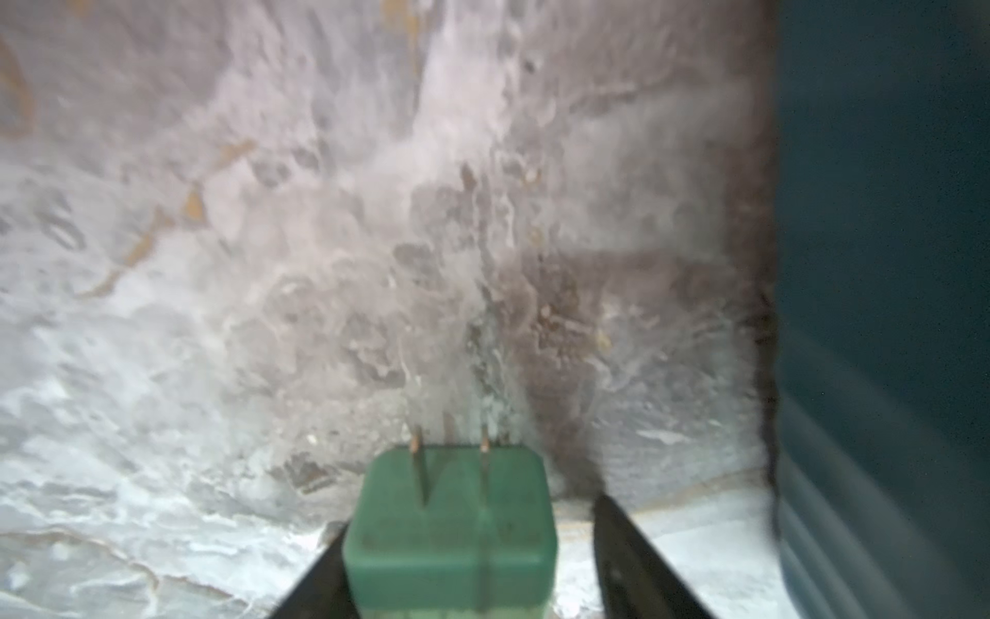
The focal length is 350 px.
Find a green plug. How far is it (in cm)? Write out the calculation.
Location: (451, 534)
Edges: (349, 527), (554, 527)
Size in the image = 554 - 349 = 205 px
True size ~ 4.1 cm
Depth = focal length * true size / size in the image = 350 * 4.1 / 205 = 7.0 cm
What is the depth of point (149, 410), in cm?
7.7
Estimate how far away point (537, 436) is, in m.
0.082
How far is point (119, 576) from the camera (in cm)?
10.3
